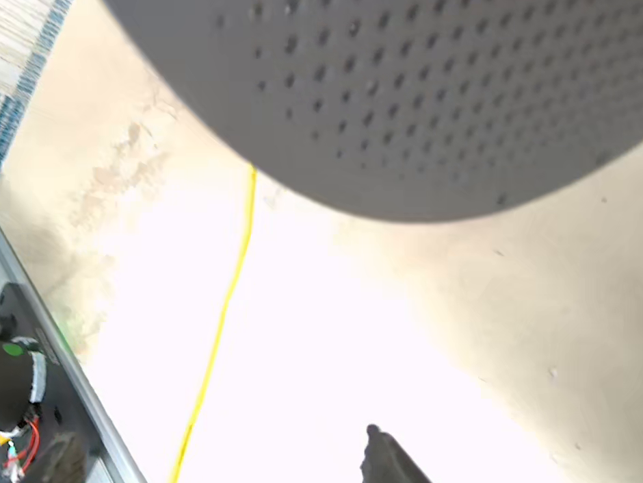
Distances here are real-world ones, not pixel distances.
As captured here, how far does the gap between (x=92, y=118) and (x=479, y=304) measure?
0.34 m

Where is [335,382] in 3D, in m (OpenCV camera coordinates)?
(0.004, 0.060, 0.226)

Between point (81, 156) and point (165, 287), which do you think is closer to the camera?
point (165, 287)

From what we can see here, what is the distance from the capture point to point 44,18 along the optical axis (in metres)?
0.49

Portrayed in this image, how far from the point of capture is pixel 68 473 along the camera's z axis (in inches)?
3.21

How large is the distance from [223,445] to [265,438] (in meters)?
0.03

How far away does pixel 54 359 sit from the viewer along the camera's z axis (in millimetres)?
333

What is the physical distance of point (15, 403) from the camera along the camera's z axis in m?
0.30

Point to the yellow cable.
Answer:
(216,338)

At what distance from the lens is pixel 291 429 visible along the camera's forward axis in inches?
9.17

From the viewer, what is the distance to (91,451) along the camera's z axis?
297 mm

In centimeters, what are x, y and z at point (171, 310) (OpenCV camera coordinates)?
(-9.7, 4.1, 28.6)

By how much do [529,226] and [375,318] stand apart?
2.79 inches

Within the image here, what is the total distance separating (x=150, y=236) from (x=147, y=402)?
10.2 cm

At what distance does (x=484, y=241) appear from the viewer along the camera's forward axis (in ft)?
0.68

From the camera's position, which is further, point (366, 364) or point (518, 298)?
point (366, 364)

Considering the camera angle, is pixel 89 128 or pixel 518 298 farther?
pixel 89 128

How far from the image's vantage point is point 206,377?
10.39 inches
